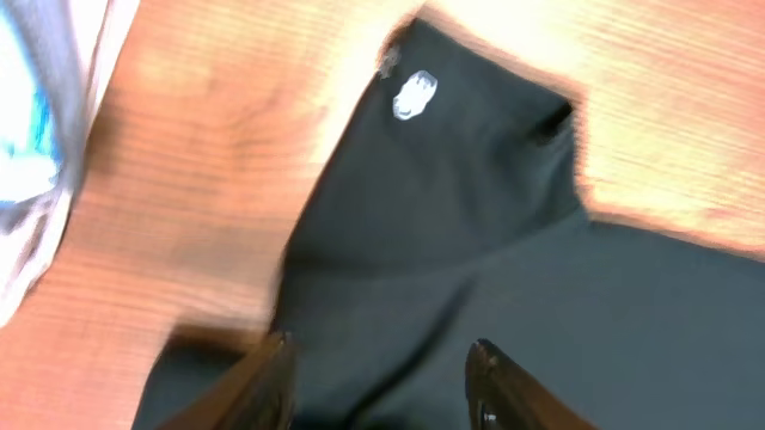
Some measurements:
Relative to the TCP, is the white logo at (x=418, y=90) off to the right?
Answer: Yes.
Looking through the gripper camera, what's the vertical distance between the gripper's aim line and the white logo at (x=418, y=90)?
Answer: 3.7 cm up.
